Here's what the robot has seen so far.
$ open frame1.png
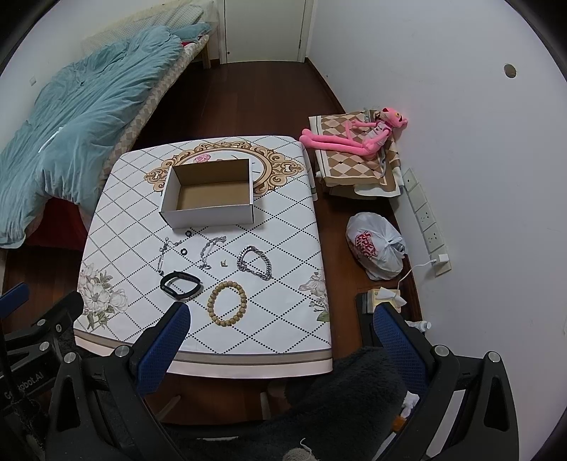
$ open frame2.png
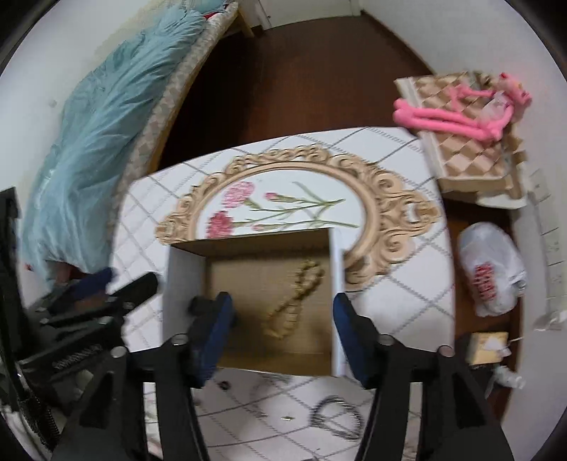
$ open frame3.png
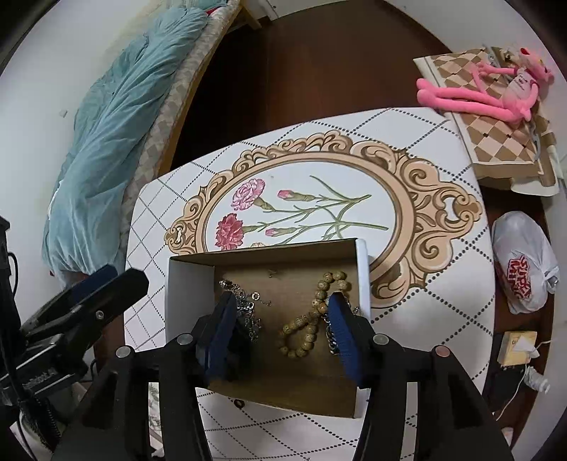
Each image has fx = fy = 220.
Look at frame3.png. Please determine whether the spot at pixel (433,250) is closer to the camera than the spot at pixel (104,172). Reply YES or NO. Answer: YES.
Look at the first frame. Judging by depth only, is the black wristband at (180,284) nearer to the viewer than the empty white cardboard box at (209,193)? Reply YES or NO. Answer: YES.
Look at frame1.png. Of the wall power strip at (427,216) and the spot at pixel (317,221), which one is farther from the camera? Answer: The spot at pixel (317,221).
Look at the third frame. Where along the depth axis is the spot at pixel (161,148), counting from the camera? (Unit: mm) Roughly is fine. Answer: Approx. 476 mm.
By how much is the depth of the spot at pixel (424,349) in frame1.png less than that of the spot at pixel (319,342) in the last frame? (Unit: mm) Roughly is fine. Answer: 121 mm.
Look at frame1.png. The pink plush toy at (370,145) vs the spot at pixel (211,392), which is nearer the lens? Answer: The spot at pixel (211,392).
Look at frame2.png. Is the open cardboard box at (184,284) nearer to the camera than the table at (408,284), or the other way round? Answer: The table.
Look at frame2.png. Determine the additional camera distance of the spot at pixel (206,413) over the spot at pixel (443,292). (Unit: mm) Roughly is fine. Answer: Approx. 37 mm.
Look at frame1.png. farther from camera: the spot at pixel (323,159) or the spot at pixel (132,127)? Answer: The spot at pixel (323,159).
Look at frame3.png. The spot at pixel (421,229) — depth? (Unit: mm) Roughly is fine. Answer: Approx. 169 mm.
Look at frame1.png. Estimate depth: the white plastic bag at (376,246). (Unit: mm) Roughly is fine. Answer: Approx. 736 mm.
